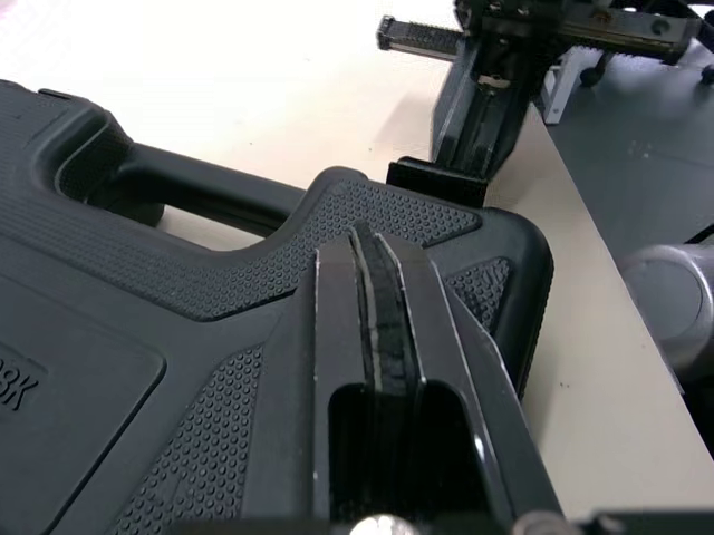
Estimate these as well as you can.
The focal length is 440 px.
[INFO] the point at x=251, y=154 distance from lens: 18.7 cm
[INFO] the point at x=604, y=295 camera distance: 14.9 cm
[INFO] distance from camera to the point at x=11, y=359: 9.9 cm
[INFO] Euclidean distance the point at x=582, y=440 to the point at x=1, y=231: 17.1 cm
